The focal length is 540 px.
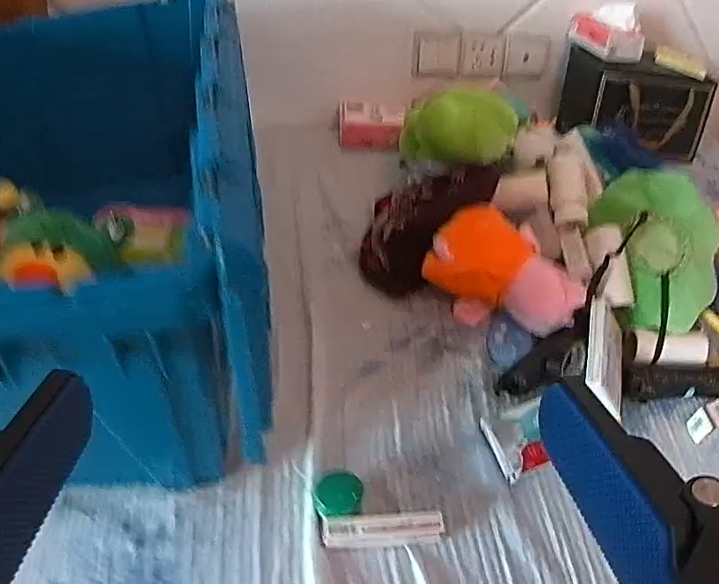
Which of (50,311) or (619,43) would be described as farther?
(619,43)

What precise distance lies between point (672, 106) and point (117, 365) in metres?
0.901

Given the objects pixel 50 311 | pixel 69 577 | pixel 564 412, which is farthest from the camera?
pixel 69 577

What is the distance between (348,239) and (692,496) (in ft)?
2.043

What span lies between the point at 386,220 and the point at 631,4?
0.564 meters

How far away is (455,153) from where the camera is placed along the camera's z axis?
24.94 inches

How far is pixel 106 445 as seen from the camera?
0.351 metres

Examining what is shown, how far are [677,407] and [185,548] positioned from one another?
49.6 centimetres

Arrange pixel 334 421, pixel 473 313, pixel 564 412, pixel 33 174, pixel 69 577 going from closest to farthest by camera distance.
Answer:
pixel 564 412 → pixel 69 577 → pixel 334 421 → pixel 473 313 → pixel 33 174

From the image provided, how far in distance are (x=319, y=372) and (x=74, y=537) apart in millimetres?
284

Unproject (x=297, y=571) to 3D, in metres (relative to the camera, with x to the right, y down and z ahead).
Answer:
(-0.044, 0.225, 0.389)

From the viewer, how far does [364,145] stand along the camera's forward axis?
838mm

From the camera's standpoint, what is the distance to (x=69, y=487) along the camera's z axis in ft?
1.364

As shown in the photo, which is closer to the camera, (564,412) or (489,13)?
(564,412)

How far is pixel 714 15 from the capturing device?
0.804 metres

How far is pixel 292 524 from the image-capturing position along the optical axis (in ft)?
1.374

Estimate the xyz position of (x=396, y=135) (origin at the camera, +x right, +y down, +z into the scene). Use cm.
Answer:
(6.1, -24.5, 82.9)

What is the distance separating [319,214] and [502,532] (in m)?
0.465

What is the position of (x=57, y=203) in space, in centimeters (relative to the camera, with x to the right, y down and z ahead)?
(-45.4, -12.4, 71.6)

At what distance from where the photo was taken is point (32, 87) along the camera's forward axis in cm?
61.5

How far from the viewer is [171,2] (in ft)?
1.947

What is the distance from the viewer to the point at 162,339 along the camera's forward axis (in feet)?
0.870

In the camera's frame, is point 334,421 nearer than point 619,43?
Yes
